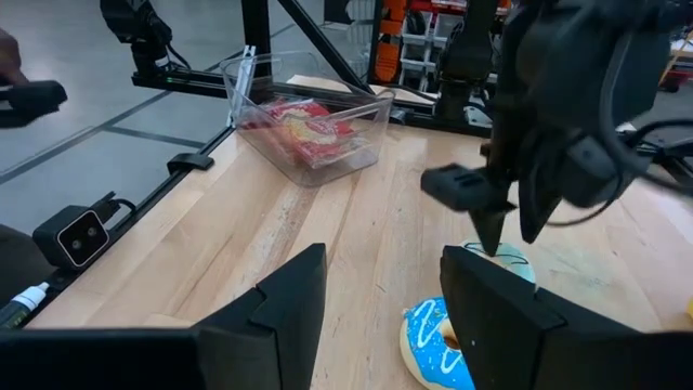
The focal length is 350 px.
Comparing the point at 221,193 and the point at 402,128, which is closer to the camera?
the point at 221,193

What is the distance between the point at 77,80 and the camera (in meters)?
2.861

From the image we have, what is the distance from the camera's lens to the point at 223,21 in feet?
13.256

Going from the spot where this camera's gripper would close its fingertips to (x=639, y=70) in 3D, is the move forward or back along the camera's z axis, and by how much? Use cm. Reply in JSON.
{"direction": "forward", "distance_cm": 7.6}

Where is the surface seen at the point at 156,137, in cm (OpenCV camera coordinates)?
(-121.7, -38.1, 219.7)

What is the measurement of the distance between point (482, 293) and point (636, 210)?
0.541 m

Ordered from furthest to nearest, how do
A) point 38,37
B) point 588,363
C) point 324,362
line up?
point 38,37 > point 324,362 > point 588,363

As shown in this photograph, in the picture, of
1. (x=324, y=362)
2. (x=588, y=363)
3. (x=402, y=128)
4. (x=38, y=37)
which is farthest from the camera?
(x=38, y=37)

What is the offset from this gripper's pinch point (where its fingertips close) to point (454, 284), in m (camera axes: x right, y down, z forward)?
(0.018, 0.005, -0.016)

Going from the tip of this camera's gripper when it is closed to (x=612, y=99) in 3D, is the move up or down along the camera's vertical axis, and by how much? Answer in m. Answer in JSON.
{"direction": "up", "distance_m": 0.072}

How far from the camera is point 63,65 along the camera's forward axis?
3102 millimetres

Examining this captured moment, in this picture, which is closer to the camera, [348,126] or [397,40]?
[348,126]

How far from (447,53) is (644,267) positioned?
15.36 inches

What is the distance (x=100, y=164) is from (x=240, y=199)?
1.941 metres

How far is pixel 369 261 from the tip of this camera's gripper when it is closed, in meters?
0.271

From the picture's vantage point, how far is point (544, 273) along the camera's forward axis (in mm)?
376

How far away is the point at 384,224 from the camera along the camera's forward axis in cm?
42.3

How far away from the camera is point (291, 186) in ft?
1.557

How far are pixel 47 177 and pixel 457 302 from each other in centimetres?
235.5

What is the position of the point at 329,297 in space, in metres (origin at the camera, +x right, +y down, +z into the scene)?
(-0.018, 0.096, 0.335)

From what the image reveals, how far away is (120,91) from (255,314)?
10.955ft

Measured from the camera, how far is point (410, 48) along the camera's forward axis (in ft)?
6.996

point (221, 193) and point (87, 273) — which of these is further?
point (221, 193)

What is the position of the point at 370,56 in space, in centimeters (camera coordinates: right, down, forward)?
(16.4, -101.6, 251.8)

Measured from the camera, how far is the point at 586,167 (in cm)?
24.1

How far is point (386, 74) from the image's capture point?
8.272 feet

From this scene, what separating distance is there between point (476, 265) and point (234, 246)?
1.098 ft
